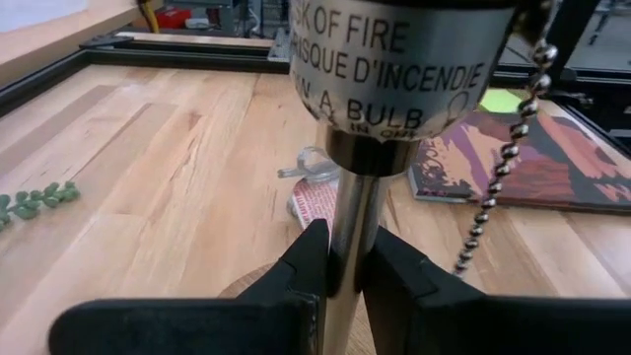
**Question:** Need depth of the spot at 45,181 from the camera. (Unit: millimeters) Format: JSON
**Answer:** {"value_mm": 263}

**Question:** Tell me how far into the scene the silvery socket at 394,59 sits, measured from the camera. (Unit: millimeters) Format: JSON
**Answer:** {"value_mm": 55}

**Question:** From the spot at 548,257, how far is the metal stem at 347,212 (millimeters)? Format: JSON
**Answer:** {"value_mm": 239}

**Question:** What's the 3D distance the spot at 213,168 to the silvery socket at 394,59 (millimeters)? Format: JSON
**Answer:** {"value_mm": 266}

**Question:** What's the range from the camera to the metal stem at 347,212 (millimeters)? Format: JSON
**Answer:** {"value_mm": 78}

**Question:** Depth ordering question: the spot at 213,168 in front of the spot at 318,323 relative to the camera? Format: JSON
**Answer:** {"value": false}

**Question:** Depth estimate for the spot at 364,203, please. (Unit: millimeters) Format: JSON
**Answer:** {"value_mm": 75}

